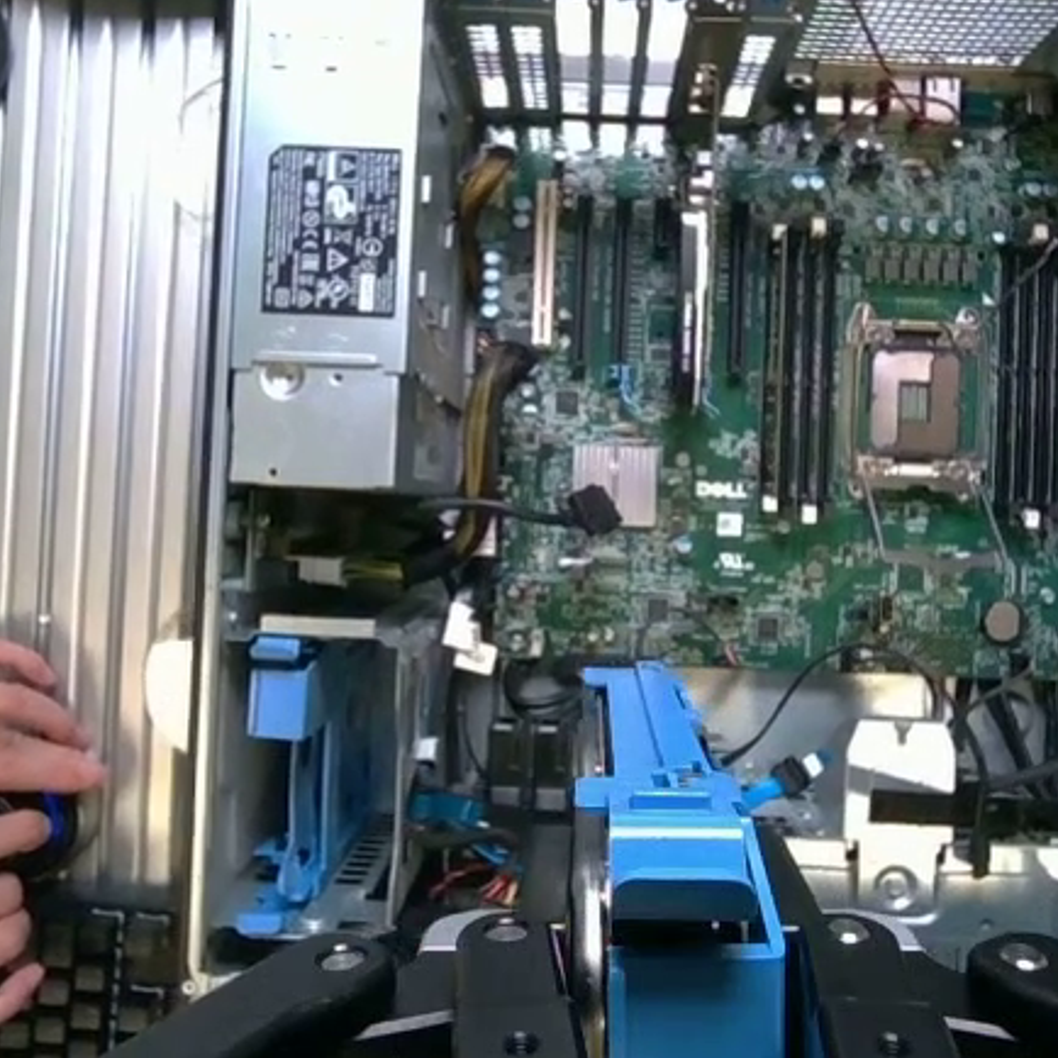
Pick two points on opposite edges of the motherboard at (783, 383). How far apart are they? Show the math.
Real size ≈ 28.8 cm
Edge pixels: (783, 125), (783, 666)
Apparent size = 666 − 125 = 541 px
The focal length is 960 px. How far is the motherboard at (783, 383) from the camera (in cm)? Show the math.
Distance from the camera = focal length × real size / apparent size = 960 × 28.8 / 541 = 51.1 cm
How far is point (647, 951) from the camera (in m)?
0.099
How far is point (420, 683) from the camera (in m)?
0.427
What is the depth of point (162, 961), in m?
0.501
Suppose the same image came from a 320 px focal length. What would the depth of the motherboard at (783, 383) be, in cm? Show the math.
Distance from the camera = focal length × real size / apparent size = 320 × 28.8 / 541 = 17.0 cm
